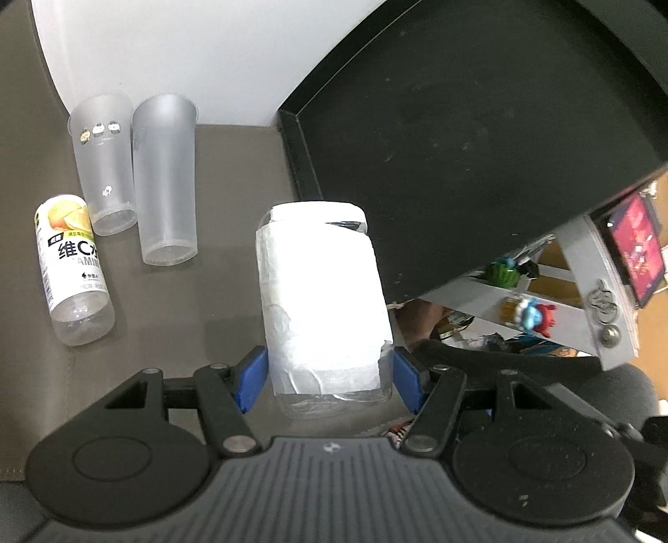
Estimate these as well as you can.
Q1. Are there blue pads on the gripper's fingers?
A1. Yes, there are.

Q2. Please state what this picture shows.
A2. The picture shows a black gripper with a white-wrapped clear container between its fingers, above a grey-brown surface that holds translucent cups and a labelled bottle.

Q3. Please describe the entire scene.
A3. A black gripper is positioned around a clear container wrapped in white material, over a grey-brown surface. Two frosted cups and a bottle with a white and orange label lie to the left, while a large black panel occupies the upper right. Beyond the panel, small colourful figures and a screen with a reddish display are visible.

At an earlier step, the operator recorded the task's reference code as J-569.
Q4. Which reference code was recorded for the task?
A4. The recorded reference code was J-569.

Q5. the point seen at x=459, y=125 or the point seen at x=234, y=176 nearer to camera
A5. Of the point seen at x=459, y=125 and the point seen at x=234, y=176, the shallower in depth is the point seen at x=459, y=125.

